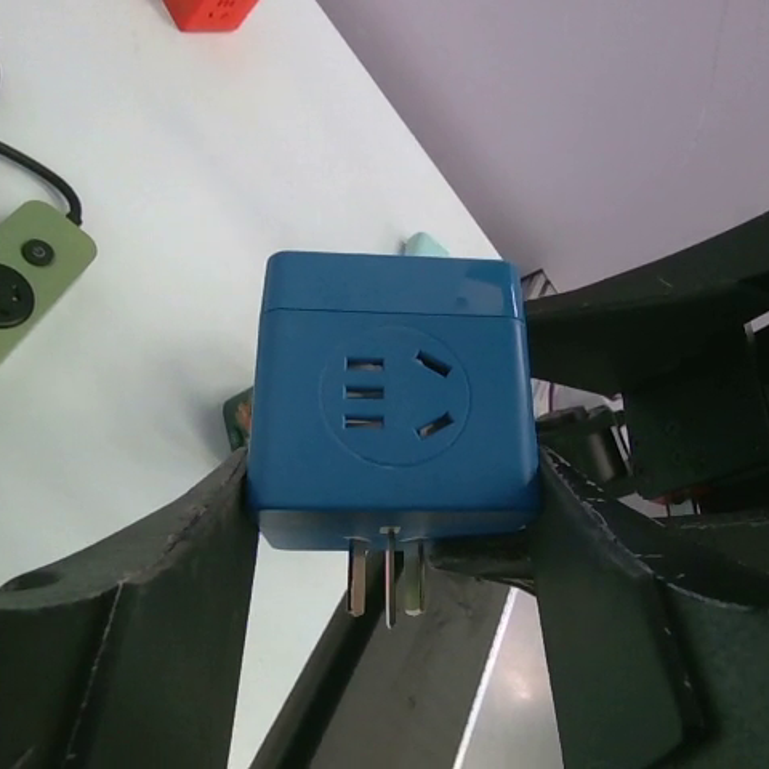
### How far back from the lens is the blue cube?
13.1 cm.

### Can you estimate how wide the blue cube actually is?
Roughly 5.9 cm.

